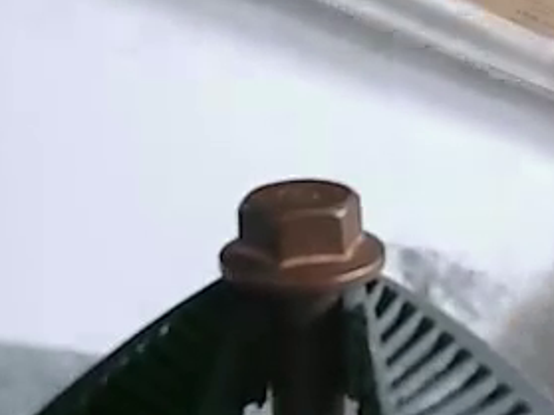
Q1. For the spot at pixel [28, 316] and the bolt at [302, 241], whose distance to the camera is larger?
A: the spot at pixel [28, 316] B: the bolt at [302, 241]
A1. A

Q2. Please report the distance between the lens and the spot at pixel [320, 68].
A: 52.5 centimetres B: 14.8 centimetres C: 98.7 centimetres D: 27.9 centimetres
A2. A

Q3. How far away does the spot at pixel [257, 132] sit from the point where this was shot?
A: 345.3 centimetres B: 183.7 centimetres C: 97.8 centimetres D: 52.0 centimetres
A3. D

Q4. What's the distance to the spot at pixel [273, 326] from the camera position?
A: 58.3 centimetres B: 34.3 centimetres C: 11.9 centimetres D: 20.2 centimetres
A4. C

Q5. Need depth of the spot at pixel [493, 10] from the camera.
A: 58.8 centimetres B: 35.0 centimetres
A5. A

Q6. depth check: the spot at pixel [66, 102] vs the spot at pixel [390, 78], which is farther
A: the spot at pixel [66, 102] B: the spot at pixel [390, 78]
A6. B

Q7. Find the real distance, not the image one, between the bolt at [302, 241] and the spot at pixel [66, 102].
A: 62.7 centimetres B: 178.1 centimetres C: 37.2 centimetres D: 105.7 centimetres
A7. C

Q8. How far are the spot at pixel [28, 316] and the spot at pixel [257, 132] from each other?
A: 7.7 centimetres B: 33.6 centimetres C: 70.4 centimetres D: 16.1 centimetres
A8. D

